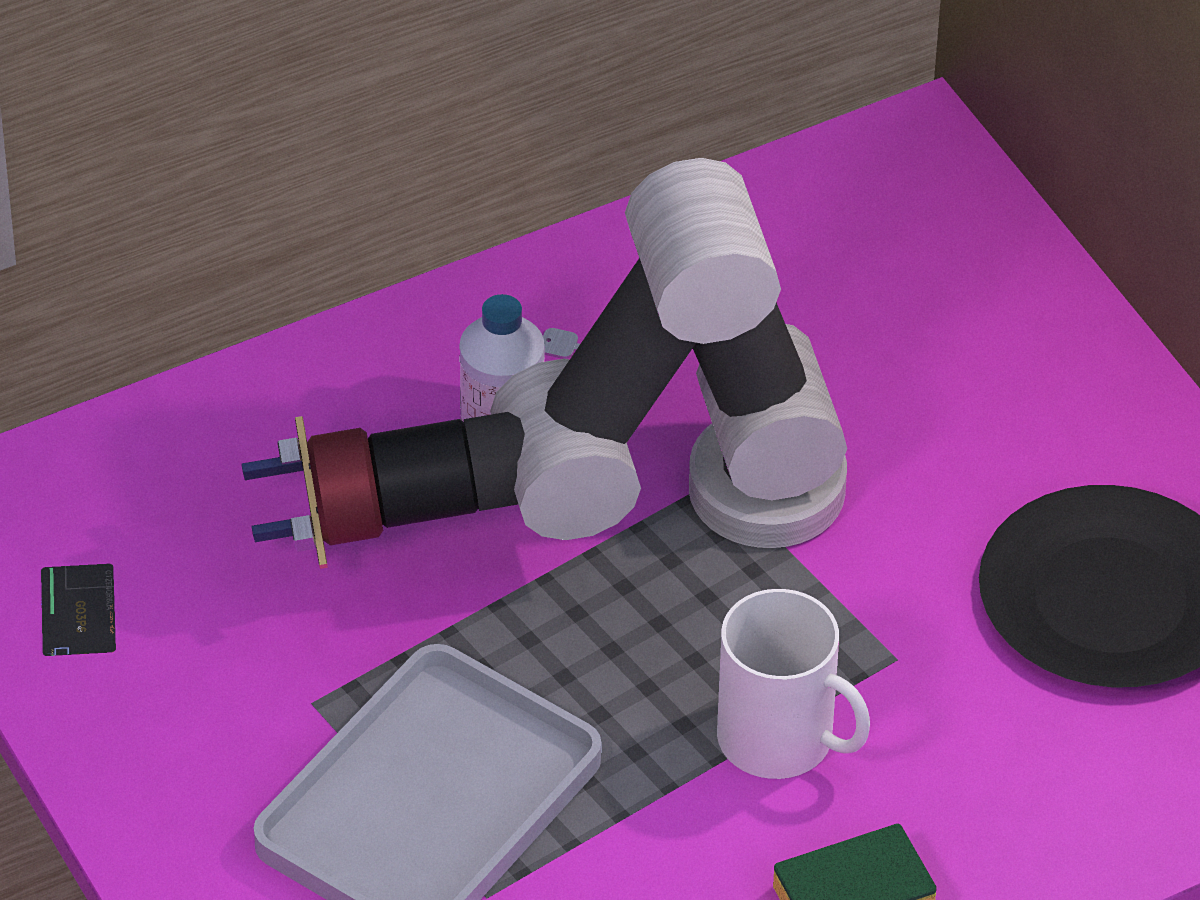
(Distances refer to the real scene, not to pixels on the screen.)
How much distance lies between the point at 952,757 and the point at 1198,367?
42.4 cm

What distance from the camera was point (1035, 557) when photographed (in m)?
4.06

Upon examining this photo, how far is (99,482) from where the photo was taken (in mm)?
4109

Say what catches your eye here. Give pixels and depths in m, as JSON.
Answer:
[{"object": "card", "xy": [78, 609], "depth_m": 4.024}, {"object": "tray", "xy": [429, 786], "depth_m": 3.913}]

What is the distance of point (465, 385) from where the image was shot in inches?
161.28

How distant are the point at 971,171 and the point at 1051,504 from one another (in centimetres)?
37.0

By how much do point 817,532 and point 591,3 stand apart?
164.4 cm

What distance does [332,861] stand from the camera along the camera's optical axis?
12.685ft

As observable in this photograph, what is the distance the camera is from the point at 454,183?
5445 millimetres

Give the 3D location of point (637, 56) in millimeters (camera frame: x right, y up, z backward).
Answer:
(39, 405, -5570)

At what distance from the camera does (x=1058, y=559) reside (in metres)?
4.06

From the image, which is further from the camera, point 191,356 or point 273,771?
point 191,356

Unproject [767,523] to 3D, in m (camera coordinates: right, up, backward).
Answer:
(0.125, -0.055, -4.047)

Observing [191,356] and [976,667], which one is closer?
[976,667]

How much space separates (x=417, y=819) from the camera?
389.3 cm

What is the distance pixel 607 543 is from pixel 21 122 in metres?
1.59

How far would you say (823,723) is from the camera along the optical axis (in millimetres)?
3903
